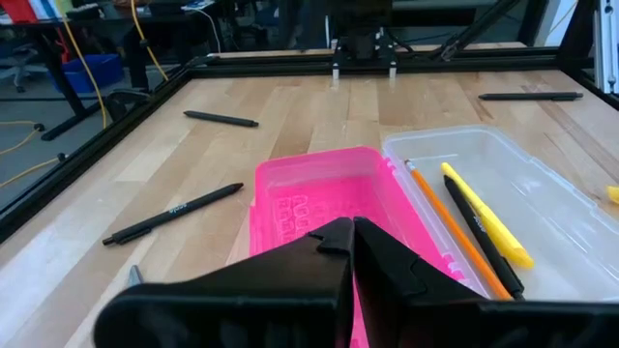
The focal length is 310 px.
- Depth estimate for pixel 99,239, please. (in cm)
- 30.6 cm.
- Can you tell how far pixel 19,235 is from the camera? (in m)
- 0.316 m.
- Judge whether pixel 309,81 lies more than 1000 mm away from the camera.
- No.
